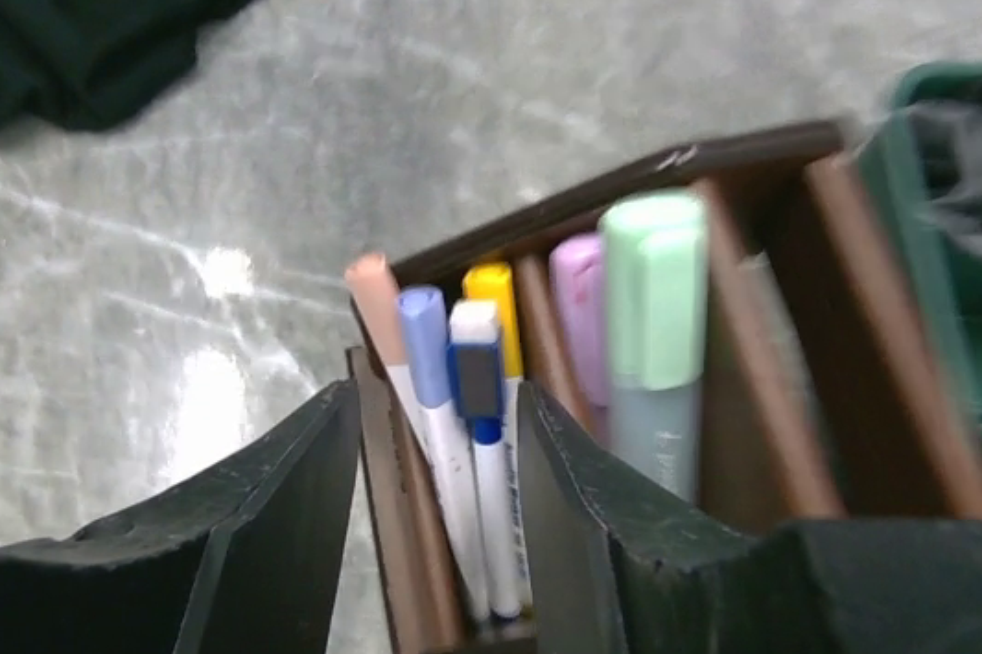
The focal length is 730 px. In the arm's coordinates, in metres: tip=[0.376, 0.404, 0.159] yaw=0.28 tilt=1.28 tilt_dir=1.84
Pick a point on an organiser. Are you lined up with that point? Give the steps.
Organiser: at (780, 192)
Where the gripper would land if lowered straight down: (432, 456)
Gap right in the picture ~ 0.090 m
Gap up in the picture ~ 0.062 m
Picture right, in the arm's axes = (cos(yaw), sin(yaw)) = (cos(0.28), sin(0.28)) = (0.961, 0.276)
Picture up, in the arm's axes = (-sin(yaw), cos(yaw)) = (-0.276, 0.961)
Move = gap right * picture right + gap up * picture up = 0.090 * (0.961, 0.276) + 0.062 * (-0.276, 0.961) = (0.069, 0.084) m
Goal = tip + move = (0.376, 0.404) + (0.069, 0.084) = (0.445, 0.488) m
Distance to move = sqrt(0.069**2 + 0.084**2) = 0.109 m
Lined up (within 0.02 m)? 0.109 >= 0.02, so no
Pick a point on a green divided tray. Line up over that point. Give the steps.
Green divided tray: at (975, 303)
Where the gripper would land if lowered straight down: (432, 456)
Gap right in the picture ~ 0.210 m
Gap up in the picture ~ 0.072 m
Picture right, in the arm's axes = (cos(yaw), sin(yaw)) = (cos(0.28), sin(0.28)) = (0.961, 0.276)
Picture up, in the arm's axes = (-sin(yaw), cos(yaw)) = (-0.276, 0.961)
Move = gap right * picture right + gap up * picture up = 0.210 * (0.961, 0.276) + 0.072 * (-0.276, 0.961) = (0.182, 0.127) m
Goal = tip + move = (0.376, 0.404) + (0.182, 0.127) = (0.558, 0.531) m
Distance to move = sqrt(0.182**2 + 0.127**2) = 0.222 m
Lined up already (within 0.02 m)? 0.222 >= 0.02, so no
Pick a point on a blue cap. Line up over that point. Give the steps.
Blue cap: at (419, 304)
Where the gripper would land if lowered straight down: (432, 456)
Gap right in the picture ~ -0.004 m
Gap up in the picture ~ 0.031 m
Picture right, in the arm's axes = (cos(yaw), sin(yaw)) = (cos(0.28), sin(0.28)) = (0.961, 0.276)
Picture up, in the arm's axes = (-sin(yaw), cos(yaw)) = (-0.276, 0.961)
Move = gap right * picture right + gap up * picture up = -0.004 * (0.961, 0.276) + 0.031 * (-0.276, 0.961) = (-0.012, 0.029) m
Goal = tip + move = (0.376, 0.404) + (-0.012, 0.029) = (0.364, 0.433) m
Distance to move = sqrt((-0.012)**2 + 0.029**2) = 0.031 m
Lined up already (within 0.02 m)? 0.031 >= 0.02, so no
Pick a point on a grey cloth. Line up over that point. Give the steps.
Grey cloth: at (975, 146)
Where the gripper would land if lowered straight down: (432, 456)
Gap right in the picture ~ 0.181 m
Gap up in the picture ~ 0.106 m
Picture right, in the arm's axes = (cos(yaw), sin(yaw)) = (cos(0.28), sin(0.28)) = (0.961, 0.276)
Picture up, in the arm's axes = (-sin(yaw), cos(yaw)) = (-0.276, 0.961)
Move = gap right * picture right + gap up * picture up = 0.181 * (0.961, 0.276) + 0.106 * (-0.276, 0.961) = (0.145, 0.152) m
Goal = tip + move = (0.376, 0.404) + (0.145, 0.152) = (0.521, 0.556) m
Distance to move = sqrt(0.145**2 + 0.152**2) = 0.210 m
Lined up already (within 0.02 m)? 0.210 >= 0.02, so no
